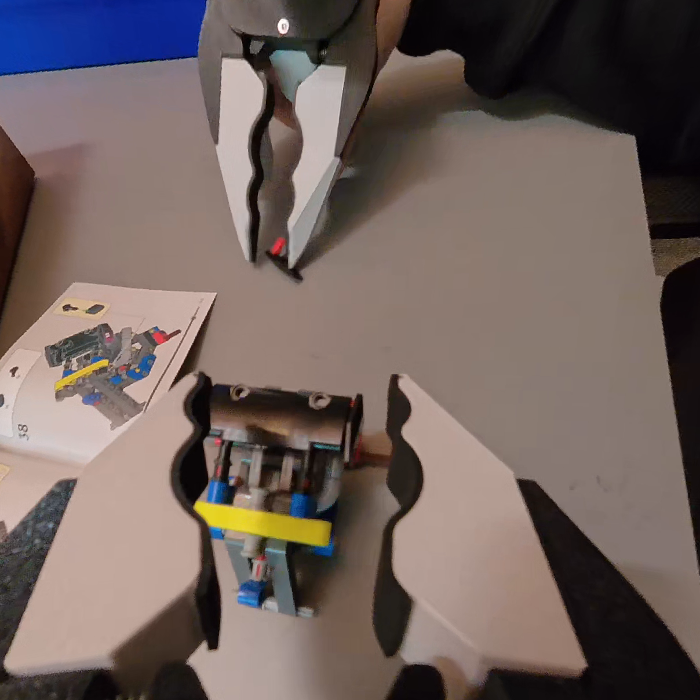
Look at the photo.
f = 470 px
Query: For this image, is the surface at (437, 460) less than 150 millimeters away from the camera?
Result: yes
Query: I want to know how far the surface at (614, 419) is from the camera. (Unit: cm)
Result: 23.3
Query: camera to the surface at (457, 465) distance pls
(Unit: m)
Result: 0.097
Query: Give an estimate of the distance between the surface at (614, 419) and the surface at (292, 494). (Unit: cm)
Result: 16.2
